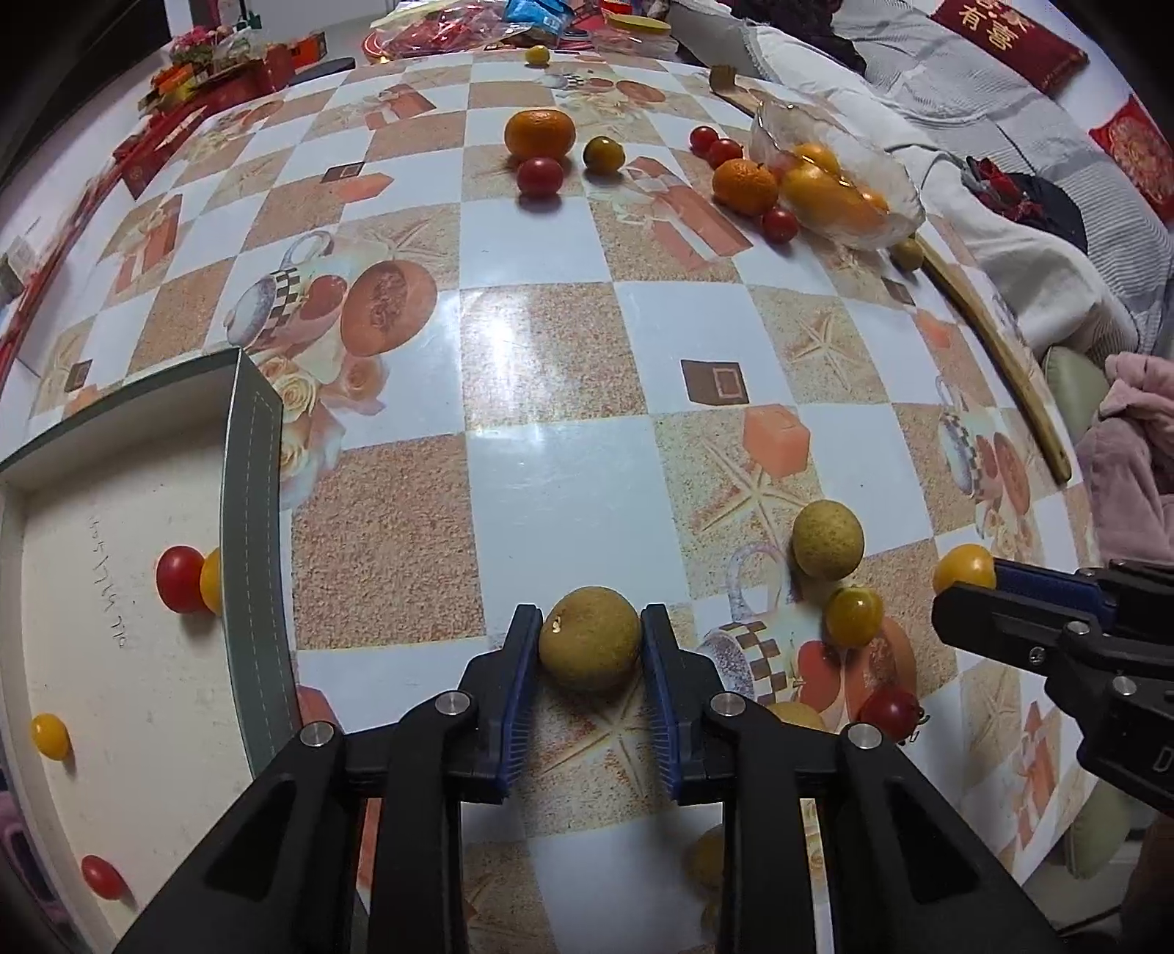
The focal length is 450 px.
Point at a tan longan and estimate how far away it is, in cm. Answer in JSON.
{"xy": [591, 637], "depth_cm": 10.4}
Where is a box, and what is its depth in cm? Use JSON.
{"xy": [254, 529], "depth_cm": 10.6}
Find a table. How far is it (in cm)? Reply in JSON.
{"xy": [536, 412], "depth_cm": 15.0}
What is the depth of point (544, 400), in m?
0.152
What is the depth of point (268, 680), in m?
0.095
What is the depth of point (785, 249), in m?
0.203
